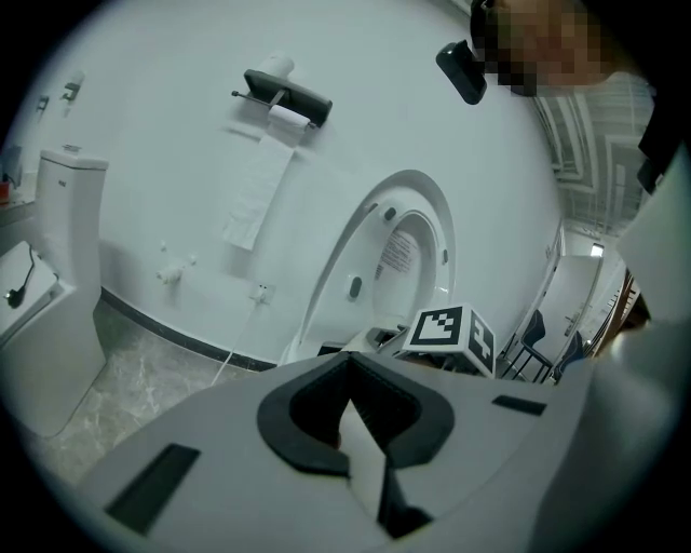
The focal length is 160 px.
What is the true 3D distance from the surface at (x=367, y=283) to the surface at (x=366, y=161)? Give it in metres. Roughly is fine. 0.43
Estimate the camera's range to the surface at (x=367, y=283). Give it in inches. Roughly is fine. 12
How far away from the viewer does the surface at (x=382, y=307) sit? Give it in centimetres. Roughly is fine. 44
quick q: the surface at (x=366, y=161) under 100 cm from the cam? yes
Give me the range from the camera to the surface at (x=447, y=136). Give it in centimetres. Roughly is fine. 50
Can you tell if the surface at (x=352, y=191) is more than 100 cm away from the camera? no
